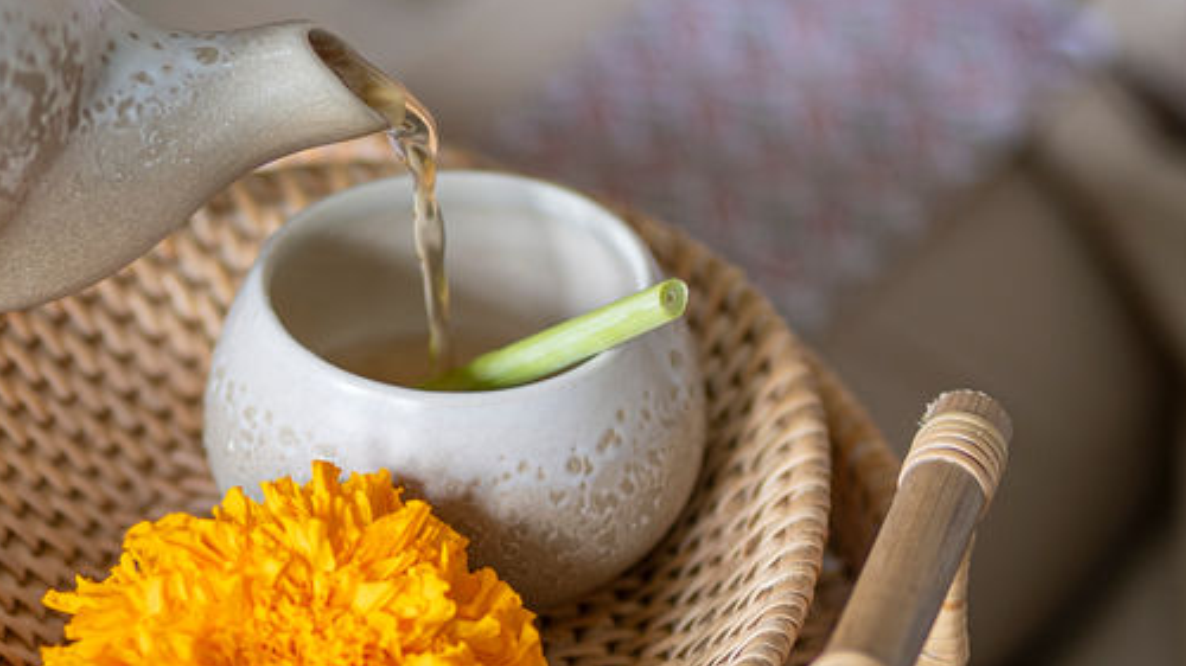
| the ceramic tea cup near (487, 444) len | 89 mm |
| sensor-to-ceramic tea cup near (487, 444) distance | 696 mm |
